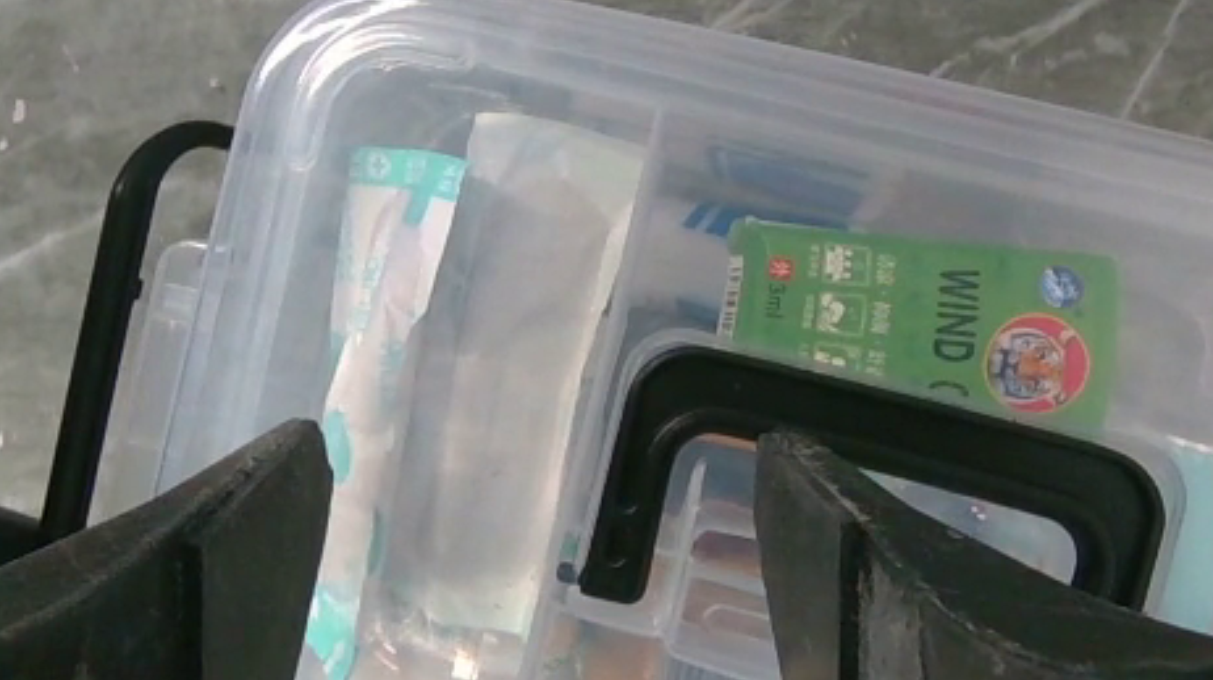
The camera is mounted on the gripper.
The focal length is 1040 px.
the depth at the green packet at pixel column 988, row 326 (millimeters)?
around 152 millimeters
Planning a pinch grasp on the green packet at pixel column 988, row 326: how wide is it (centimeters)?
around 2.2 centimeters
